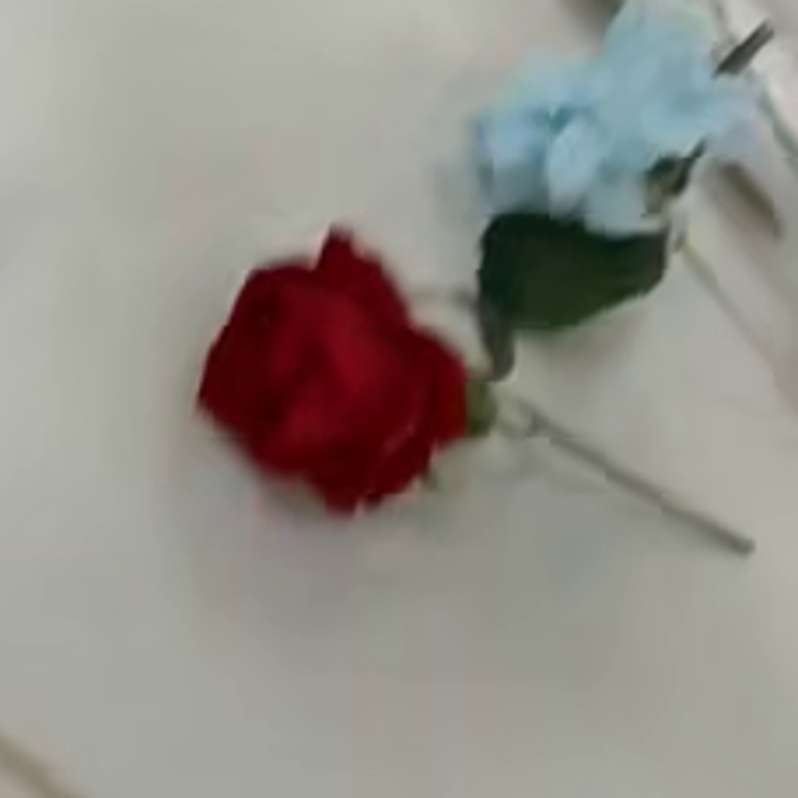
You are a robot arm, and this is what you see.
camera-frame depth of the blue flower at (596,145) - 23.9 inches
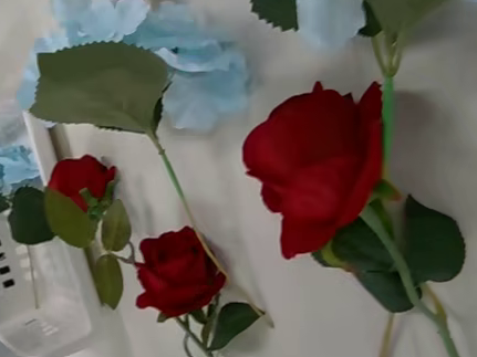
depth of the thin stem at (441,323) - 9.5 inches
